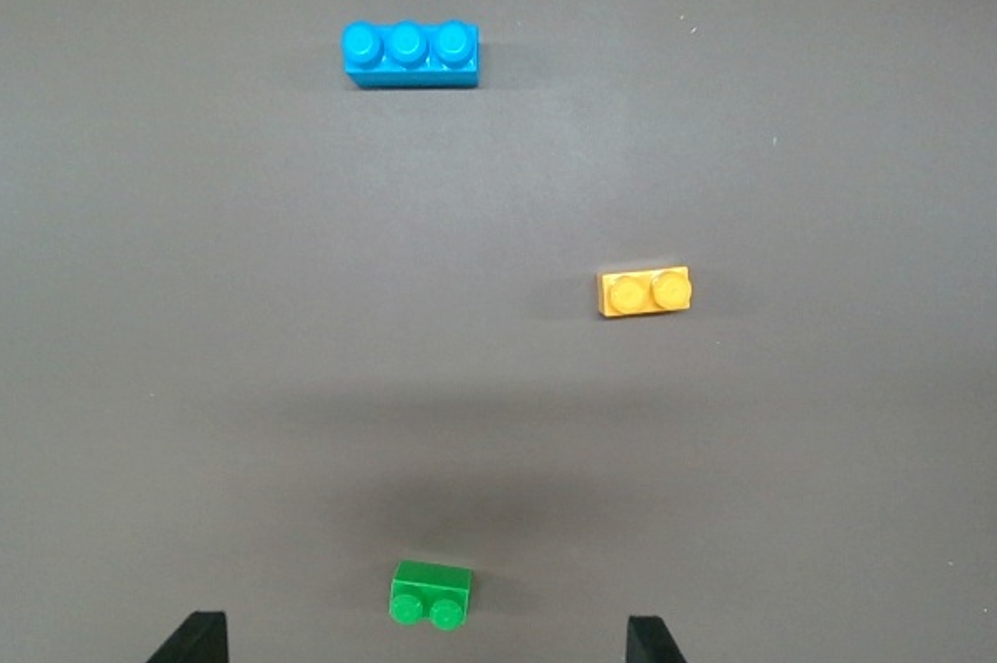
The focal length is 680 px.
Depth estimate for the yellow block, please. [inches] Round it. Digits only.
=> 19
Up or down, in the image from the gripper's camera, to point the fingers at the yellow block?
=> up
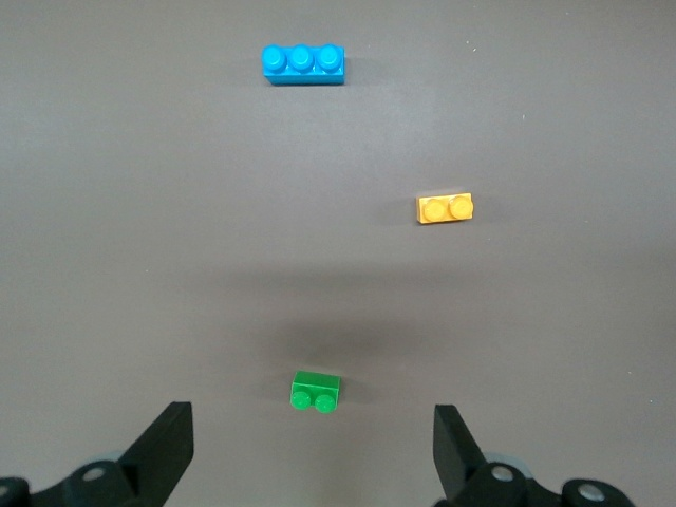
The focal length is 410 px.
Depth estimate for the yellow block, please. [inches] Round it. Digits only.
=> 19
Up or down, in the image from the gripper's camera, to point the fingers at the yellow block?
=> up
